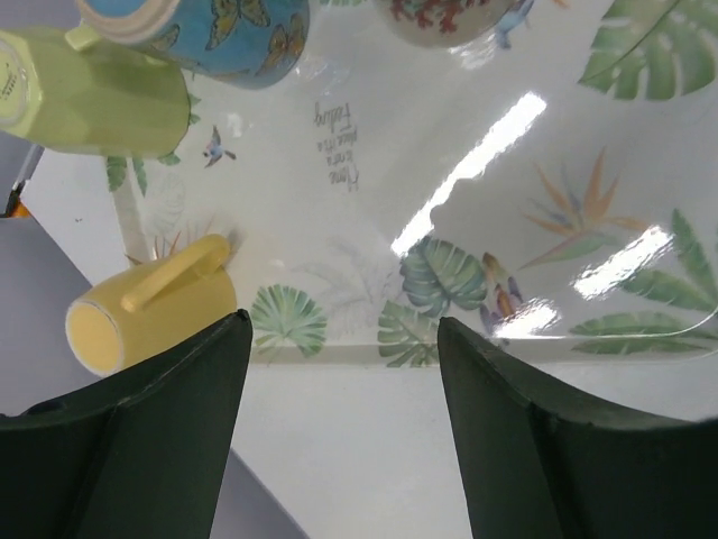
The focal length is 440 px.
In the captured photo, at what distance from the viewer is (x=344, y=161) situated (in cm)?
30.9

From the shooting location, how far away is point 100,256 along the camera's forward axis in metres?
0.422

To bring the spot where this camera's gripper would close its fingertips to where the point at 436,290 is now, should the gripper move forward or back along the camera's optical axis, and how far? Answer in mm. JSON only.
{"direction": "forward", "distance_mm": 158}

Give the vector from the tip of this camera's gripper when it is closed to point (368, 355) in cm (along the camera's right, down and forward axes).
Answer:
(1.4, 4.5, 18.9)

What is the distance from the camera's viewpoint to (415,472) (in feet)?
1.154

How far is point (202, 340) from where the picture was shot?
11.7 centimetres

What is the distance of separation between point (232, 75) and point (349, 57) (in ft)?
0.254

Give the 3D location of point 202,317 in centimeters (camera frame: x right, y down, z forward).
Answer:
(-11.9, 3.3, 33.9)

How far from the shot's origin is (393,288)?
0.319 metres

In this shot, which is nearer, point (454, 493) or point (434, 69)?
point (434, 69)

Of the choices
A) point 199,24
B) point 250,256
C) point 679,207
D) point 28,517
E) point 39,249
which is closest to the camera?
point 28,517

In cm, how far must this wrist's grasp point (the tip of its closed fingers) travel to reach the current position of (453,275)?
16.8

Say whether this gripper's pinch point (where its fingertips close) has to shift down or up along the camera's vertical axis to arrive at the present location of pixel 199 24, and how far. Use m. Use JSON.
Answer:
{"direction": "up", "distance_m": 0.144}

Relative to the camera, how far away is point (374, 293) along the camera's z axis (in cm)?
32.5

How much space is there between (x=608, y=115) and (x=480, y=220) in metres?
0.092

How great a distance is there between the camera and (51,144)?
282mm

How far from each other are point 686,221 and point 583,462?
0.850 feet

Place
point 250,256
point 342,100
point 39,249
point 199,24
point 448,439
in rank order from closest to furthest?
point 199,24 → point 342,100 → point 448,439 → point 250,256 → point 39,249

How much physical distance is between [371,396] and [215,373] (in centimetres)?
24.8

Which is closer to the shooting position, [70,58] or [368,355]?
[70,58]

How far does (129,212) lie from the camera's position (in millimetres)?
385

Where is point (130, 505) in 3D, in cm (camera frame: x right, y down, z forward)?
(-3.9, 4.0, 7.5)

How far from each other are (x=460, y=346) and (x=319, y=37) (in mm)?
259

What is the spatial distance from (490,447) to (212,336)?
76 mm

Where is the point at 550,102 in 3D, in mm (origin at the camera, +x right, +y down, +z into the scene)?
(114, -101, 258)

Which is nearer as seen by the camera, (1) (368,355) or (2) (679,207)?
(2) (679,207)

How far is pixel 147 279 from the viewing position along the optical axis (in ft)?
0.972
